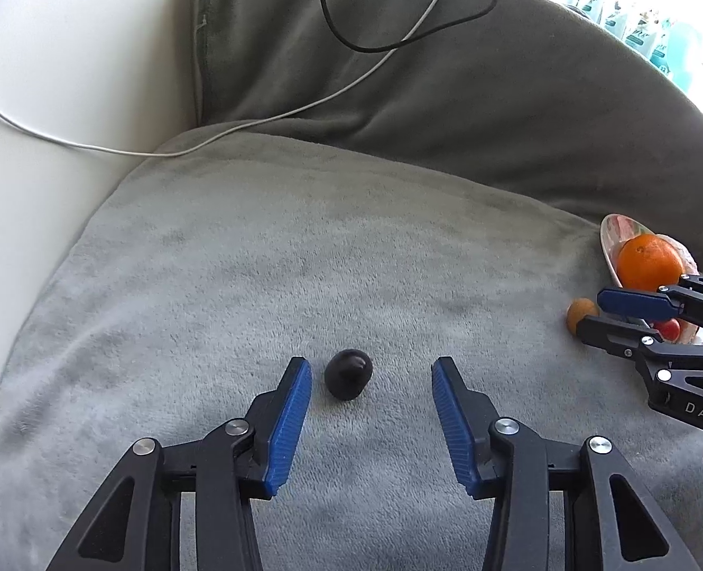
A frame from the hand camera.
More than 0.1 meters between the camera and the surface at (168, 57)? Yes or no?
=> yes
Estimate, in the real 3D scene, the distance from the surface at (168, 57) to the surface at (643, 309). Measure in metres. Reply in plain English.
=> Measured point to point, the surface at (168, 57) and the surface at (643, 309) are 0.421 meters apart.
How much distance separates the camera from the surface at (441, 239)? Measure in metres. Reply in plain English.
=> The distance from the camera to the surface at (441, 239) comes out to 0.213 meters.
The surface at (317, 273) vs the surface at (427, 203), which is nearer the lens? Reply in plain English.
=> Of the surface at (427, 203) and the surface at (317, 273), the one nearer the lens is the surface at (317, 273).
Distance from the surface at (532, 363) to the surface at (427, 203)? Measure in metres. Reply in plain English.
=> Going straight from the surface at (427, 203) to the surface at (532, 363) covers 0.136 meters.
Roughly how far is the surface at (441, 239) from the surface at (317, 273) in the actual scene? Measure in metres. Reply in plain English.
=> The segment joining the surface at (441, 239) and the surface at (317, 273) has a length of 0.089 meters.
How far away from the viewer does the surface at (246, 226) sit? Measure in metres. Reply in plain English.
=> The range from the camera to the surface at (246, 226) is 0.198 meters.
